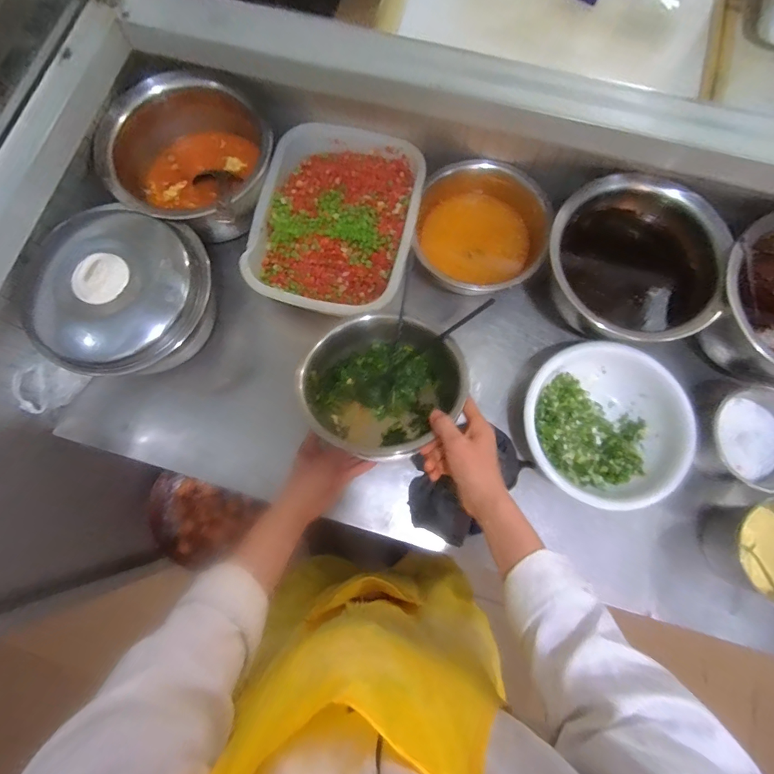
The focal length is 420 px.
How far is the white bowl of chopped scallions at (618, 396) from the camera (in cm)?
65.6
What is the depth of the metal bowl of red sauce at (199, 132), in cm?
70.6
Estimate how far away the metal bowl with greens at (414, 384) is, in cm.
60.2
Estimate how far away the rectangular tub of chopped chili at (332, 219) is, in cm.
72.3
